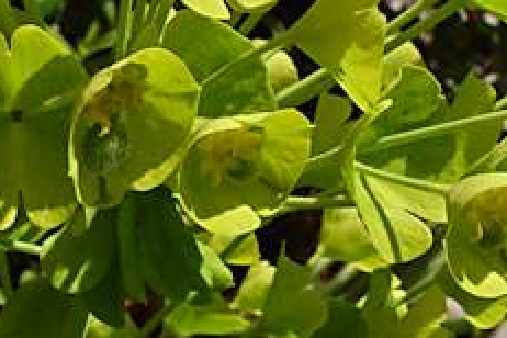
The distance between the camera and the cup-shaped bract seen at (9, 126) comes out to 388 millimeters.
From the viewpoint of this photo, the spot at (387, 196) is 400 millimeters away.
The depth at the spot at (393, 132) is 413 millimeters.
